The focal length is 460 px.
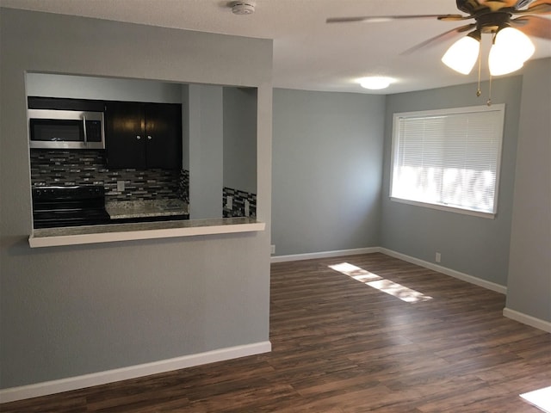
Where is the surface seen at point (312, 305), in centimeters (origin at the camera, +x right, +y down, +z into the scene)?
(37, 102, 468)

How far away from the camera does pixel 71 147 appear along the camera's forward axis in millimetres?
4879

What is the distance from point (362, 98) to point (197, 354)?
4.55 metres

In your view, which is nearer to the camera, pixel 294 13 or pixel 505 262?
pixel 294 13

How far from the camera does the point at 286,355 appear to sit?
3.55 m

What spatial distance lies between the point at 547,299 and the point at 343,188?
314cm

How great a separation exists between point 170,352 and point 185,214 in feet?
6.81

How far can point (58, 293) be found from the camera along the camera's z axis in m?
2.92

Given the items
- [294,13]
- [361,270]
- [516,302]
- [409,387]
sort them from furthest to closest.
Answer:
1. [361,270]
2. [516,302]
3. [409,387]
4. [294,13]

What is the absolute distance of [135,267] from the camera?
311 centimetres

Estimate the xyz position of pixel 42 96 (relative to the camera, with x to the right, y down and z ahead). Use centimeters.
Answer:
(-241, -114, 475)

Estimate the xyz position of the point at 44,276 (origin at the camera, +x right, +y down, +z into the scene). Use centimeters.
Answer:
(-145, 44, 287)

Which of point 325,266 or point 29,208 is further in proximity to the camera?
point 325,266

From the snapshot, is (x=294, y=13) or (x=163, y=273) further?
(x=163, y=273)

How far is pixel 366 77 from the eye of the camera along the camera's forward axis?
492cm

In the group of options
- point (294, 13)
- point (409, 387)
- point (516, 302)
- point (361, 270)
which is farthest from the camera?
point (361, 270)

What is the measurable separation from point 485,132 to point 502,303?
1.90 m

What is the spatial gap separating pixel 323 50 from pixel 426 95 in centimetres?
294

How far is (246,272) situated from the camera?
137 inches

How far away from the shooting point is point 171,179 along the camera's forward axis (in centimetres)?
568

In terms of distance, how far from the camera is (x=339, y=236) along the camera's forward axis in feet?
22.0

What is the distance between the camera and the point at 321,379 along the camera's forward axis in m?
3.22

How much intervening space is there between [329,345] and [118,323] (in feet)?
5.51
